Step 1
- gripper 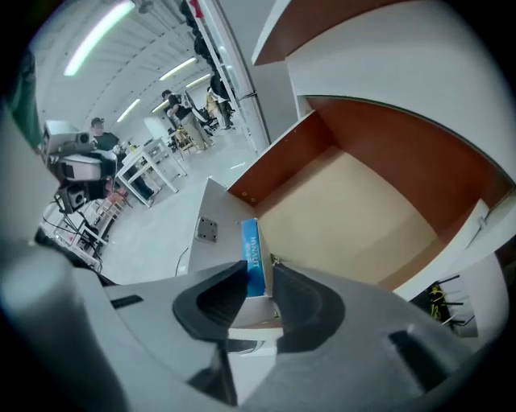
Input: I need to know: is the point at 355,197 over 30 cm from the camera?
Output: No.
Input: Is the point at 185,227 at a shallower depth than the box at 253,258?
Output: No.
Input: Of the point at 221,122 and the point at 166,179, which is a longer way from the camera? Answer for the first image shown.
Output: point at 221,122
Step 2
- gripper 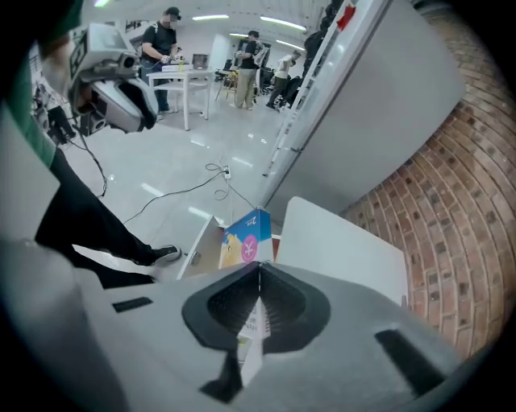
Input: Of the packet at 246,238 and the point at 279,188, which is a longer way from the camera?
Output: point at 279,188
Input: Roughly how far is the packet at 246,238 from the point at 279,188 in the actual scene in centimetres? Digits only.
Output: 64.6
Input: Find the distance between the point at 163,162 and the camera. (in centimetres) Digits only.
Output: 107.6
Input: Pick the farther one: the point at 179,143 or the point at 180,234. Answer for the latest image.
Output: point at 179,143
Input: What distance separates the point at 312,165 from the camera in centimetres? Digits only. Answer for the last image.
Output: 57.4
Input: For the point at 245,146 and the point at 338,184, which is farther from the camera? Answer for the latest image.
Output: point at 245,146
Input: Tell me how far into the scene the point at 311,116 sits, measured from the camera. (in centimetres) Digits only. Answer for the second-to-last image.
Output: 20.5
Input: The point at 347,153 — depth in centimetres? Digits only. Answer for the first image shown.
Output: 21.3
